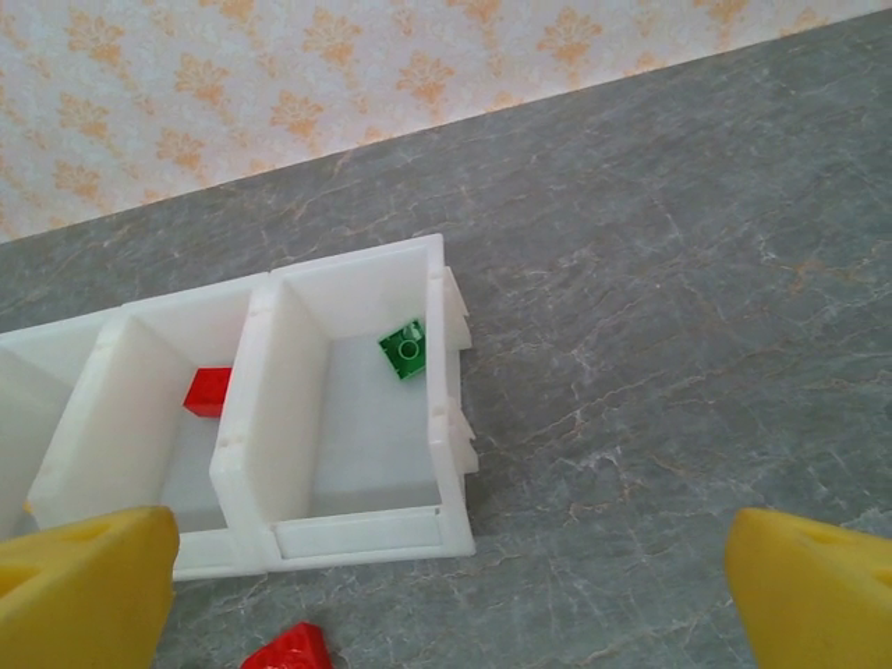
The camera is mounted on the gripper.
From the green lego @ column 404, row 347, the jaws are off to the right as seen in the photo.
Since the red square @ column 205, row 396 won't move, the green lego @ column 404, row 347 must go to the left in the image to meet it.
